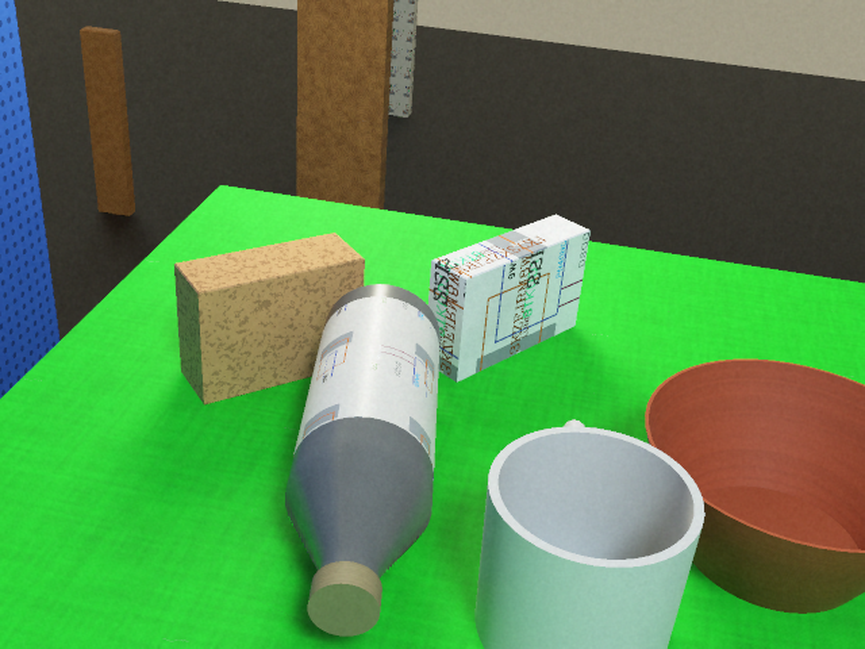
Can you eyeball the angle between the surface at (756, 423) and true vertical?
roughly 25°
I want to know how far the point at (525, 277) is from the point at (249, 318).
roughly 0.172 m
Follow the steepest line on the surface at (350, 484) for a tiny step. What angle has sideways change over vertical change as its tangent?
roughly 63°
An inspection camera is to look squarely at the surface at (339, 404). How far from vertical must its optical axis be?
roughly 23°
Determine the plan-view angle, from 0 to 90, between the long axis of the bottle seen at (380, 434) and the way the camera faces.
roughly 1°
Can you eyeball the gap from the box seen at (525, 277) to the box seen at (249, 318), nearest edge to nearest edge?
roughly 0.040 m
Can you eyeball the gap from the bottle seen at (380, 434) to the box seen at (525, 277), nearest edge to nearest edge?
roughly 0.013 m
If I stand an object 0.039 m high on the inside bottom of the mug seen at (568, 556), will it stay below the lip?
yes
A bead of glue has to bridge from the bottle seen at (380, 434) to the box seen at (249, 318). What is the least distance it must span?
roughly 0.005 m
